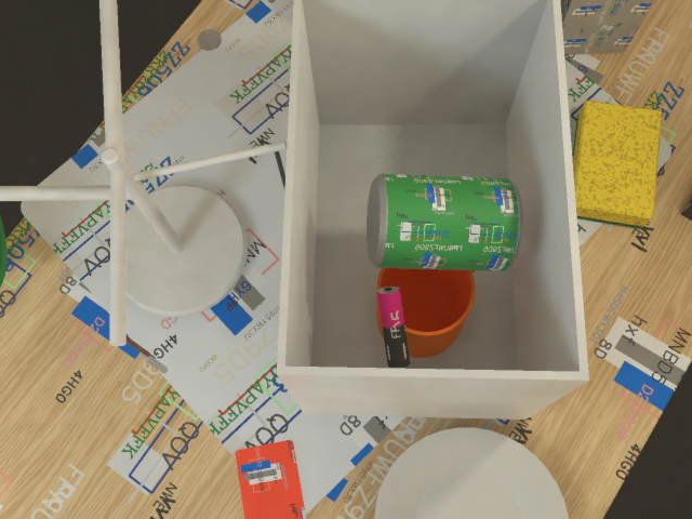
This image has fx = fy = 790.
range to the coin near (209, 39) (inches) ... 33.4
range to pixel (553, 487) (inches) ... 26.9
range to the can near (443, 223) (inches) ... 23.3
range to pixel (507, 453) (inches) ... 27.4
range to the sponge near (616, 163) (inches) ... 29.8
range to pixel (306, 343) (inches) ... 26.7
